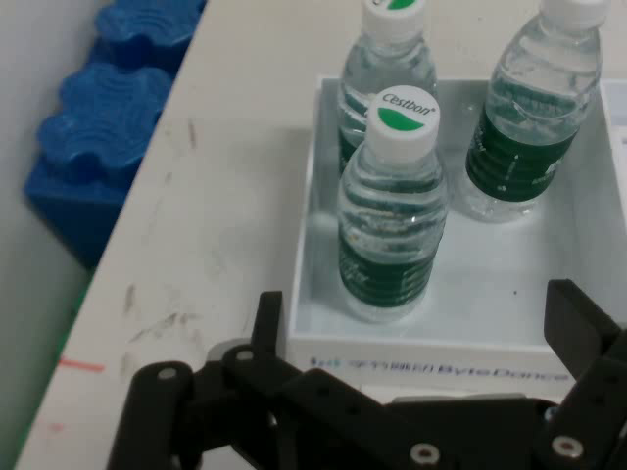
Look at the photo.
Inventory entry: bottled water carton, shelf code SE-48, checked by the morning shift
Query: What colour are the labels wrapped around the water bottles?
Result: Dark green
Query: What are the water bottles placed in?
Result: The water bottles are in a shallow white box.
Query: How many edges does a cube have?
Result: 12 edges
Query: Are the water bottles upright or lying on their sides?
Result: Upright
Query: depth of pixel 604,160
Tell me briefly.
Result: Depth: 38.7 centimetres.
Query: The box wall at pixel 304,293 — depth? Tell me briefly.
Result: Roughly 37.3 centimetres from the viewpoint.
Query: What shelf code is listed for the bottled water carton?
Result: The shelf code listed is SE-48.
